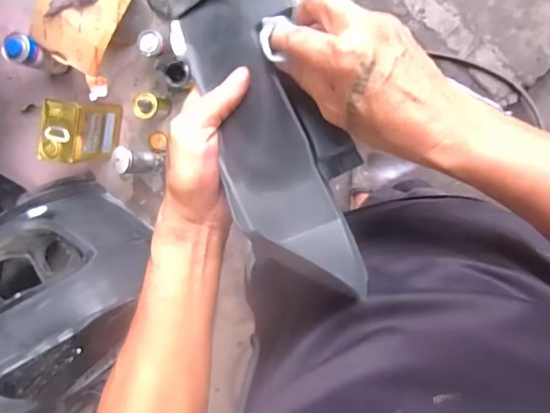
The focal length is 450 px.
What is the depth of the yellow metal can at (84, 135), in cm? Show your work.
Opposite edges: (39, 132), (120, 132)
Actual size ~ 23.1 cm
Size in pixels = 120 - 39 = 81 px
Distance = focal length * actual size / size in pixels = 450 * 23.1 / 81 = 128.3 cm
